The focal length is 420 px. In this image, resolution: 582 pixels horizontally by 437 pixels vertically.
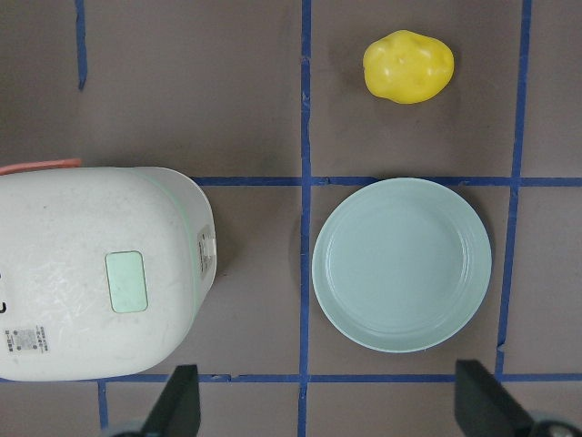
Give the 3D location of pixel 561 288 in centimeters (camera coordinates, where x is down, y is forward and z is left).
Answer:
(8.7, 50.3, -31.8)

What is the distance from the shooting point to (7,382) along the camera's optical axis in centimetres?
51.6

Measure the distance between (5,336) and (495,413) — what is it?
1.092 feet

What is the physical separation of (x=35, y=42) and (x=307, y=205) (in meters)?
0.350

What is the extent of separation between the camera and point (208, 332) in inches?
20.00

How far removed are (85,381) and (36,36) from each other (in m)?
0.405

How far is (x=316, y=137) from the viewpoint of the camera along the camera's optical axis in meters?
0.475

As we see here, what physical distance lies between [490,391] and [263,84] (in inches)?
16.00

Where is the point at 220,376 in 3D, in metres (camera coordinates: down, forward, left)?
(0.197, 0.517, 0.093)

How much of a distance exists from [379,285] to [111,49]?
40.1cm

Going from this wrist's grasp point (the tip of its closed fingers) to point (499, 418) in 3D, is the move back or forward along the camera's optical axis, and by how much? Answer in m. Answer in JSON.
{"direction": "back", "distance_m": 0.043}

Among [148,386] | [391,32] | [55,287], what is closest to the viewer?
[55,287]

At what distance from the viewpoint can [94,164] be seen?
47.7 cm

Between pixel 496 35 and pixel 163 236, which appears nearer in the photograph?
pixel 163 236

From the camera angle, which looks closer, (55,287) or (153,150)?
(55,287)

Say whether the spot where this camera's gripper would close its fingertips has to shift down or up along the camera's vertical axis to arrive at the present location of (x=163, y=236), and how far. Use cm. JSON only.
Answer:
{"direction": "up", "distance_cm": 4.5}

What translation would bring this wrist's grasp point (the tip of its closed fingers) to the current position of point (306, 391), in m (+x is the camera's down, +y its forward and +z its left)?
(0.158, 0.361, -0.001)

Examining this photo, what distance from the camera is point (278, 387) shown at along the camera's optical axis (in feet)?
1.703

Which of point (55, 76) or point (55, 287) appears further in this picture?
point (55, 76)

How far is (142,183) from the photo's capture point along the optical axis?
1.023 feet

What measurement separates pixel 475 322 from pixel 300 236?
237 mm

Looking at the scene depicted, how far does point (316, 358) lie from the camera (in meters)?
0.514

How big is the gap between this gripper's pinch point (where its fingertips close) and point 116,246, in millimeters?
202

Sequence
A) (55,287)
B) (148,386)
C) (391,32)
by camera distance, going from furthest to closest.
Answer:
(148,386) > (391,32) > (55,287)

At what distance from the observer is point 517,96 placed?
470 mm

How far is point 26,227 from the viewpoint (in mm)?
298

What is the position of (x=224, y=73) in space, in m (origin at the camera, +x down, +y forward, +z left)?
(-0.157, 0.464, 0.080)
